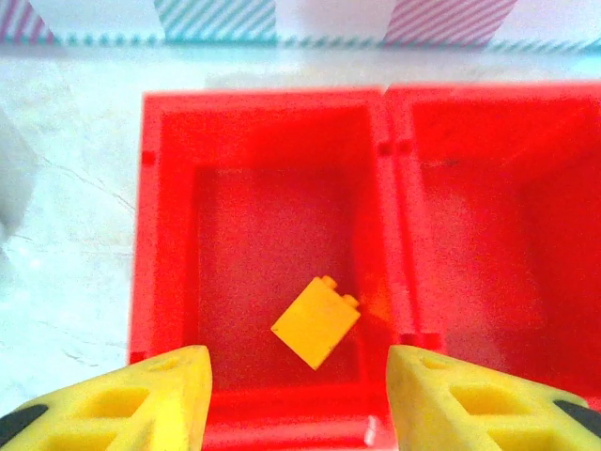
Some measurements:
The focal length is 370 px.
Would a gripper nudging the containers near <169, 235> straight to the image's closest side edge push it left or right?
Left.

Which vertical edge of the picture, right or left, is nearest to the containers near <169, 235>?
Left.

